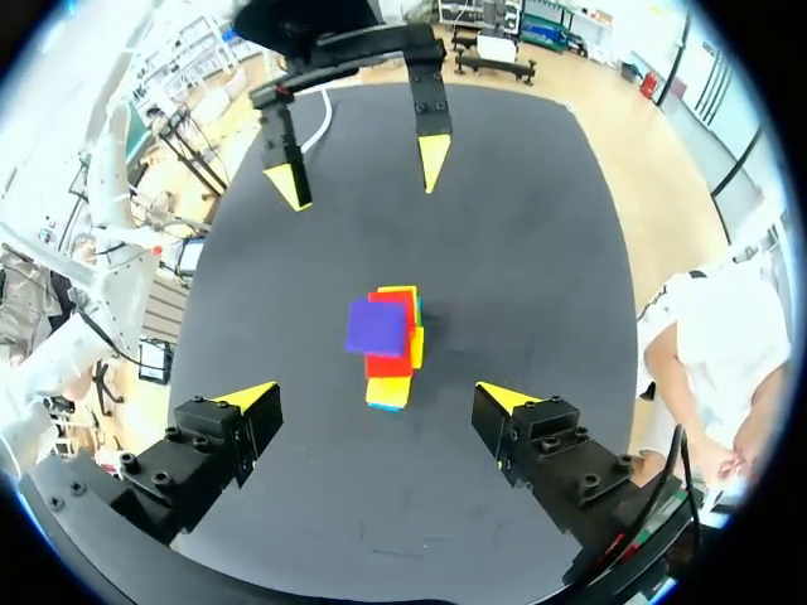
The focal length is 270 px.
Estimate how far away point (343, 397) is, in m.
0.276
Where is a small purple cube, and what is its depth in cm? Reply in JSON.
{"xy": [376, 324], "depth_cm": 15.4}
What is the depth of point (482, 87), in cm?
40.9
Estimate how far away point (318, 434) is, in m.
0.266
